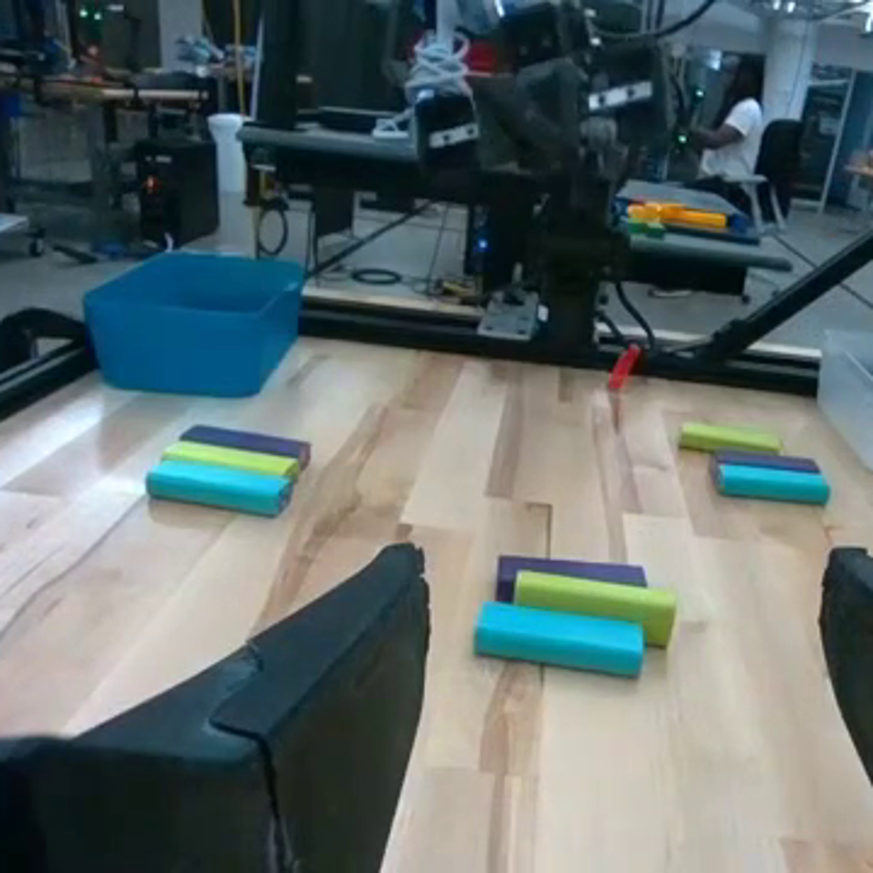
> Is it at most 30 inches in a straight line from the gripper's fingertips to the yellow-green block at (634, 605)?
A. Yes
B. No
A
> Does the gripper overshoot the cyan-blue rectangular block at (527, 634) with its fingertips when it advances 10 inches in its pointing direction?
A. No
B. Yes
B
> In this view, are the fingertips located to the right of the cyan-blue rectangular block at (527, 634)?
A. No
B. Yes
B
